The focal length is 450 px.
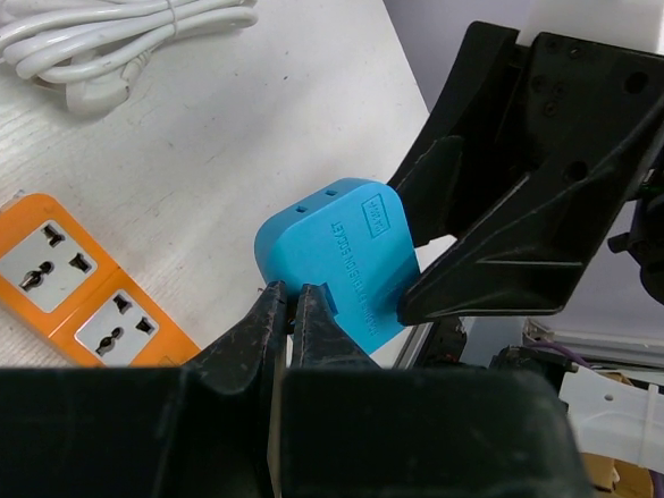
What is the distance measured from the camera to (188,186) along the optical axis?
300 mm

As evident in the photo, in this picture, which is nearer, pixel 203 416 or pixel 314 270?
pixel 203 416

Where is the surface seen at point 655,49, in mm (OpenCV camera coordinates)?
(114, -70, 160)

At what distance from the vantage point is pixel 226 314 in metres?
0.322

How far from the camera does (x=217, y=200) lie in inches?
12.52

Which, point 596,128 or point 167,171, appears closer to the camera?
point 596,128

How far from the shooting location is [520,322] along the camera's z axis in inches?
29.90

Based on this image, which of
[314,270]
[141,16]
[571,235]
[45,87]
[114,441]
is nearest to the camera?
[114,441]

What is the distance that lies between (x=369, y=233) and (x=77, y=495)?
0.453ft

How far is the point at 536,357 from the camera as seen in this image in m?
0.439

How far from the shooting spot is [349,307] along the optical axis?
0.163 meters

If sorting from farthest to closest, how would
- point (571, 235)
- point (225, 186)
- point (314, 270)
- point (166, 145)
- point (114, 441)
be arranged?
1. point (225, 186)
2. point (166, 145)
3. point (571, 235)
4. point (314, 270)
5. point (114, 441)

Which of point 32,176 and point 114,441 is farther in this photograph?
point 32,176

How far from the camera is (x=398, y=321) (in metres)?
0.164

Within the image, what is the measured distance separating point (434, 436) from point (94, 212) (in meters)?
0.268

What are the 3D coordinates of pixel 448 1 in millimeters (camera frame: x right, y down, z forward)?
(130, -276, 497)

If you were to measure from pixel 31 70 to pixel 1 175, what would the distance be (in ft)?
0.186

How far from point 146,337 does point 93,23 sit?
167 mm

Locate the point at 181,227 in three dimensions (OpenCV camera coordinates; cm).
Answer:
(-10.1, -1.4, 29.5)

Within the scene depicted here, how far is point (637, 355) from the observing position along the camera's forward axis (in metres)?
0.692

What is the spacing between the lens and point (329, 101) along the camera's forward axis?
41.1cm

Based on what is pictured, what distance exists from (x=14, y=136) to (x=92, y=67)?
57mm
